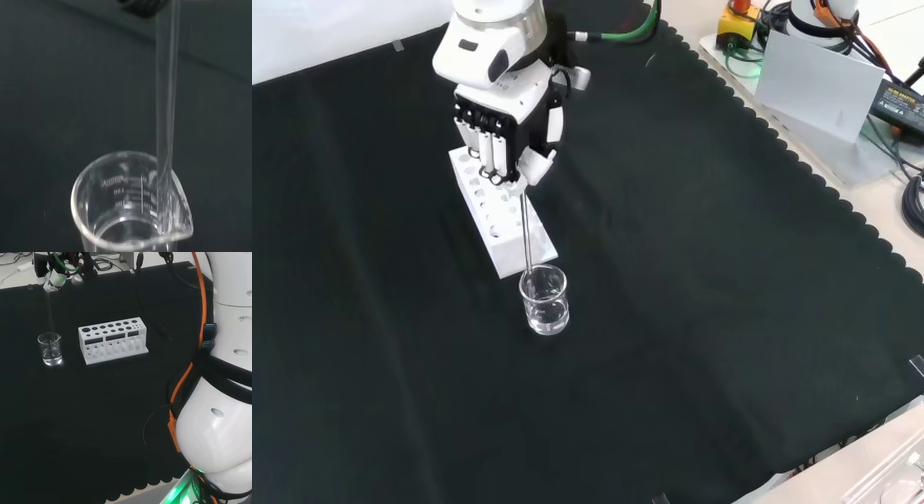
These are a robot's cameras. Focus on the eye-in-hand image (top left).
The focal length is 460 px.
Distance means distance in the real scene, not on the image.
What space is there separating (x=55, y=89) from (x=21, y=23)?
122 mm

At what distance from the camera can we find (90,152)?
0.423m

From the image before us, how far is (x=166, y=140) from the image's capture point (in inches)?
16.60

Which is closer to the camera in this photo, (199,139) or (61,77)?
(199,139)

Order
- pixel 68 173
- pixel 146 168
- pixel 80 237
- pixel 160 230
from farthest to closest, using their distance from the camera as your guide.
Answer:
pixel 68 173 → pixel 80 237 → pixel 160 230 → pixel 146 168

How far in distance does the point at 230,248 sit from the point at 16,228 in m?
0.168

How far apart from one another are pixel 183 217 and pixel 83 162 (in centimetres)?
15.6

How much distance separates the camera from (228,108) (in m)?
0.453

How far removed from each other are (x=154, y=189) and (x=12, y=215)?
0.440ft

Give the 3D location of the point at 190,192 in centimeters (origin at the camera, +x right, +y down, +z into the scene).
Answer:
(5.4, 5.6, 39.4)

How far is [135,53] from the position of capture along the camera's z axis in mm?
508

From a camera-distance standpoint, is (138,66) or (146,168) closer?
(146,168)

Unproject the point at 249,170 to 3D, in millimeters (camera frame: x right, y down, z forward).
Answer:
(107, 38, 407)

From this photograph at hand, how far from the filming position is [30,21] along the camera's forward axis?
0.548 metres

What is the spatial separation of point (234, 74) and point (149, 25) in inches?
4.69

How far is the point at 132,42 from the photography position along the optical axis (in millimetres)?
520

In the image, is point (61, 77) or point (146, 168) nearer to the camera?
point (146, 168)

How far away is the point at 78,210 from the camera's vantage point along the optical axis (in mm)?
282

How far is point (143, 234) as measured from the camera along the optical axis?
353 millimetres

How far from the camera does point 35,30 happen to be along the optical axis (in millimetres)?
538

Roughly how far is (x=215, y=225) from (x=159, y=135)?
0.312ft

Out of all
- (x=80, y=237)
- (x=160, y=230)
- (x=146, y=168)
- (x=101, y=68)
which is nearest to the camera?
(x=146, y=168)

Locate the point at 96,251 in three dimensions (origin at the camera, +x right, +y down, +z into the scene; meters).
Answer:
(-0.018, 0.075, 0.281)
